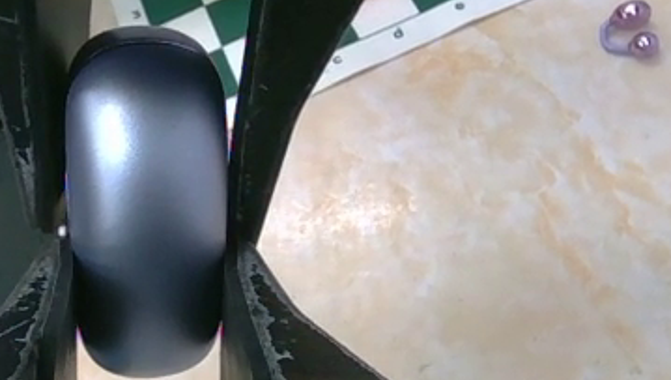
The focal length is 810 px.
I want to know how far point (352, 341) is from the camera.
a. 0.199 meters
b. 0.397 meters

b.

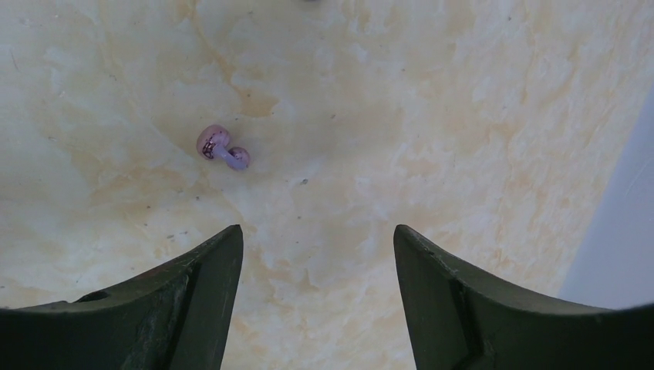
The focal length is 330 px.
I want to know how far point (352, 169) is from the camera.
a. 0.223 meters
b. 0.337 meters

a.

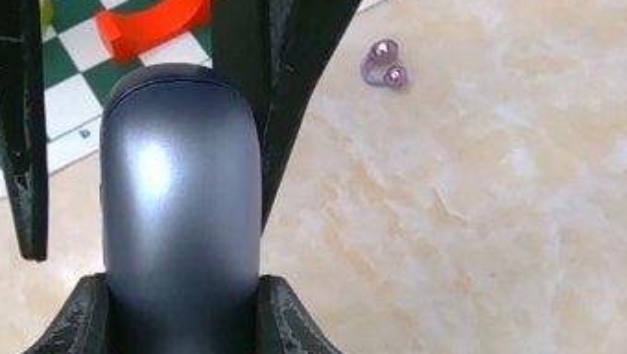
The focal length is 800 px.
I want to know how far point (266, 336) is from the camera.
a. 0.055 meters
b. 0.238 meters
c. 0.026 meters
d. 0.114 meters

d.

